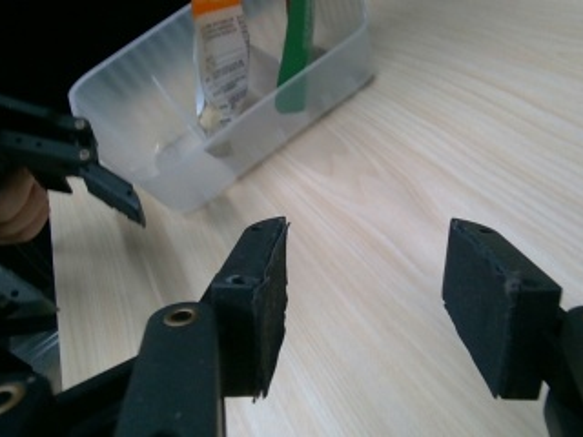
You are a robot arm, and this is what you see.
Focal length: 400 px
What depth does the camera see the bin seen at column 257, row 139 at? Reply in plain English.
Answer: I'd say 31.9 centimeters.
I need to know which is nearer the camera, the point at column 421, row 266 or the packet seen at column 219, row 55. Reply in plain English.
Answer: The point at column 421, row 266.
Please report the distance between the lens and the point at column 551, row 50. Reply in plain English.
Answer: Close to 27.6 centimeters.
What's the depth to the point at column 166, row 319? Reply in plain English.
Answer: I'd say 6.9 centimeters.
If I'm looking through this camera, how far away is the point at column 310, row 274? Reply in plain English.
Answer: Around 25.0 centimeters.
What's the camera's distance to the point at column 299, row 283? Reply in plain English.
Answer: 25.0 centimeters, roughly.
